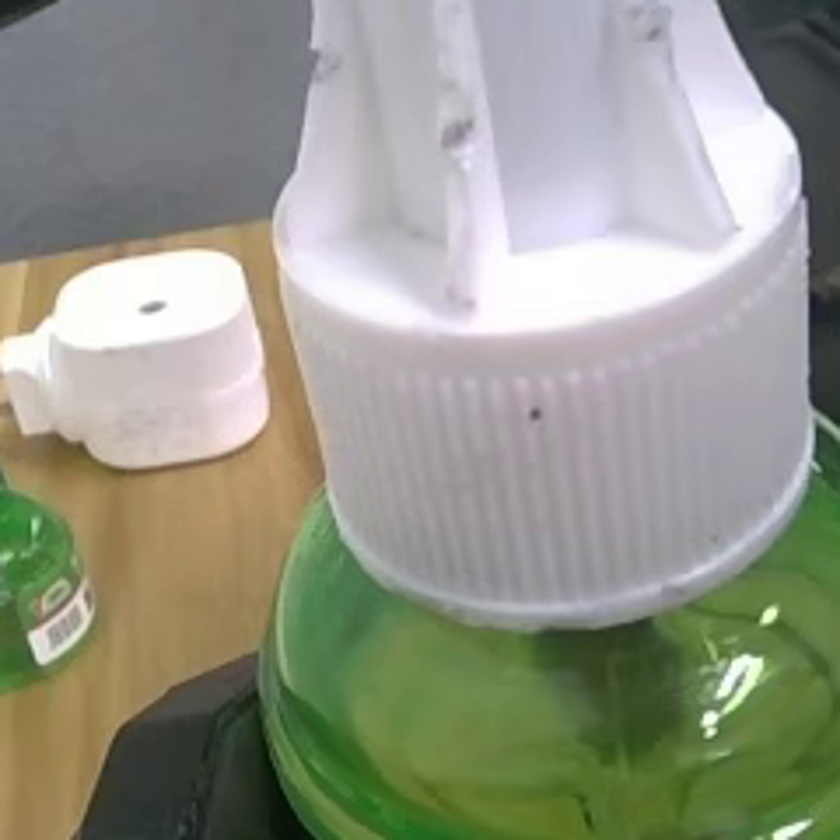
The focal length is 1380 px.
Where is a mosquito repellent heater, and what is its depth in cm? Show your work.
Location: (152, 362)
Edge pixels: (4, 388), (259, 342)
Span in pixels = √((259 - 4)² + (388 - 342)²) = 259 px
Real span ≈ 7.5 cm
Distance = focal length · real span / span in pixels = 1380 · 7.5 / 259 = 40.0 cm
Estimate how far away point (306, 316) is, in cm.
6.9
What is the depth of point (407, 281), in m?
0.065
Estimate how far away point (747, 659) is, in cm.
7.4
